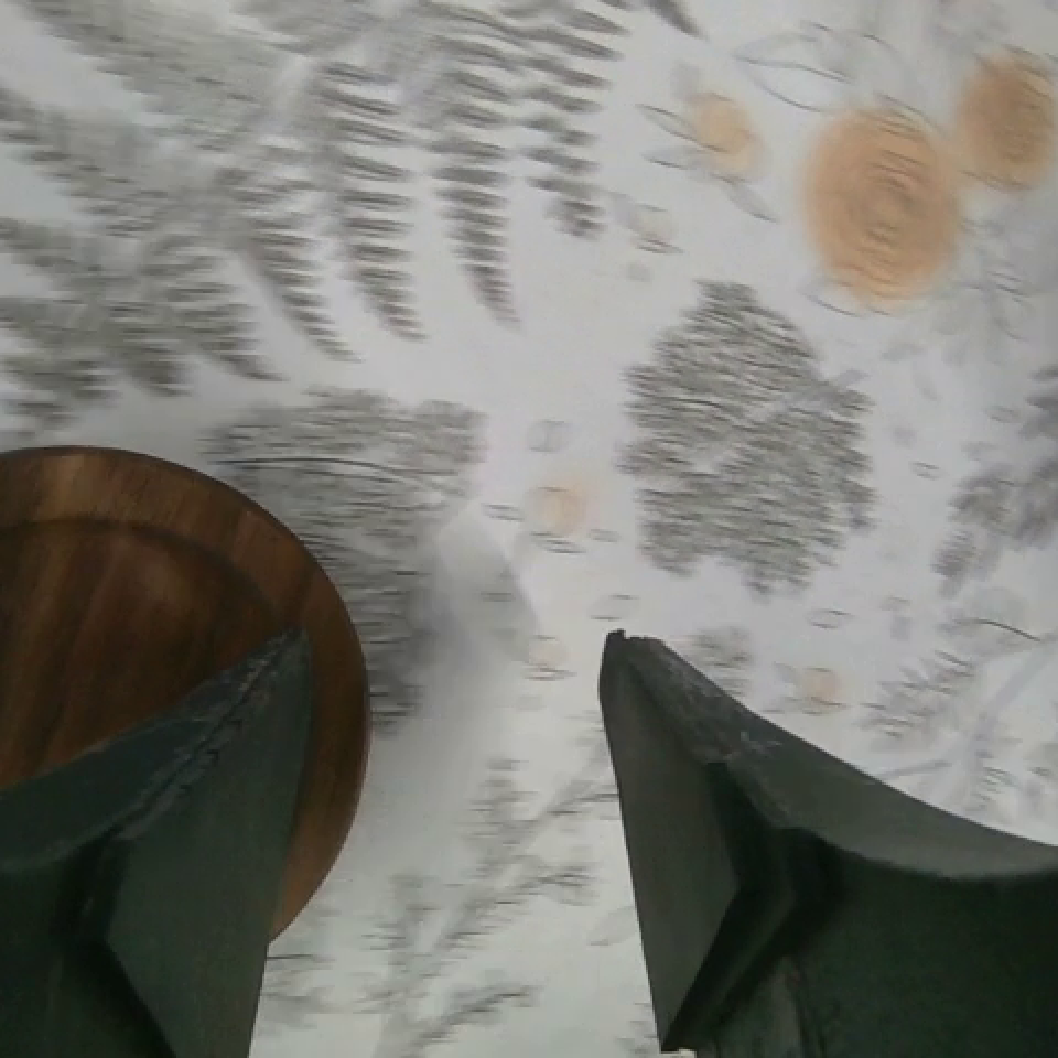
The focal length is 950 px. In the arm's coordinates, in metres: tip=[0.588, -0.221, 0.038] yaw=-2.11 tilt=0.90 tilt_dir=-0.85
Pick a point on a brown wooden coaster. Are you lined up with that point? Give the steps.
Brown wooden coaster: at (65, 578)
Where the gripper would land if lowered straight down: (428, 642)
Offset right in the picture ≈ -0.058 m
Offset up in the picture ≈ 0.013 m
Picture right, in the arm's axes = (cos(yaw), sin(yaw)) = (cos(-2.11), sin(-2.11)) = (-0.513, -0.858)
Picture up, in the arm's axes = (-sin(yaw), cos(yaw)) = (0.858, -0.513)
Move = offset right × picture right + offset up × picture up = -0.058 × (-0.513, -0.858) + 0.013 × (0.858, -0.513) = (0.041, 0.043) m
New position = tip + move = (0.588, -0.221) + (0.041, 0.043) = (0.629, -0.178) m
Distance to move = √(0.041² + 0.043²) = 0.059 m
Lined up (within 0.02 m)? 0.059 ≥ 0.02, so no
